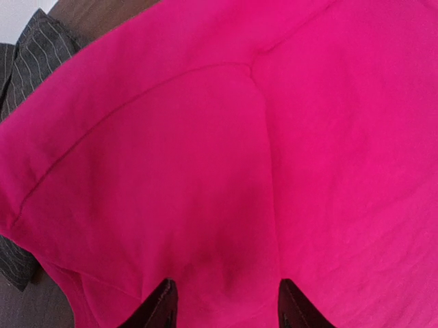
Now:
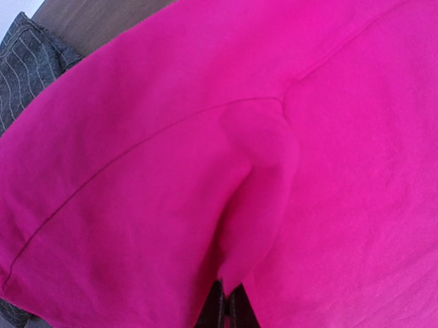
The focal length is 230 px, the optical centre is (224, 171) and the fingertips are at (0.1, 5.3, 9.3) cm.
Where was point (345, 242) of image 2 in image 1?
[309, 183]
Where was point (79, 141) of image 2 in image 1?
[89, 98]
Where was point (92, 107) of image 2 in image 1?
[101, 73]
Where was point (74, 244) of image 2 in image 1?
[78, 184]
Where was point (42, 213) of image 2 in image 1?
[54, 155]
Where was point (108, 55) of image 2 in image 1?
[115, 37]
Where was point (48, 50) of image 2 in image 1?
[64, 37]
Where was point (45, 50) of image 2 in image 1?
[61, 37]
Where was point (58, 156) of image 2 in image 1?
[72, 108]
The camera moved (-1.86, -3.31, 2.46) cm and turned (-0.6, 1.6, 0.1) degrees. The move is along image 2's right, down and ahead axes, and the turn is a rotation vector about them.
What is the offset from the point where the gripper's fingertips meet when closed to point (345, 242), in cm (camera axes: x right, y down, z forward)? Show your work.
Match in image 1: (309, 183)
Lens distortion: too large to triangulate
Estimated depth ≈ 11.0 cm
Right of the camera ≈ 6.6 cm
Down from the camera ≈ 3.9 cm
From the fingertips = (right, down, depth) − fingertips = (6.6, 3.9, 11.0) − (0.1, 5.3, 9.3) = (6.5, -1.4, 1.7) cm
Between the fingers? no
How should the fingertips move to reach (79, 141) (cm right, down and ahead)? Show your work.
Match in image 1: (89, 98)
Lens distortion: too large to triangulate
Estimated depth ≈ 9.5 cm
Right of the camera ≈ -6.9 cm
Down from the camera ≈ -1.4 cm
From the fingertips = (right, down, depth) − fingertips = (-6.9, -1.4, 9.5) − (0.1, 5.3, 9.3) = (-7.0, -6.7, 0.2) cm
Between the fingers? no
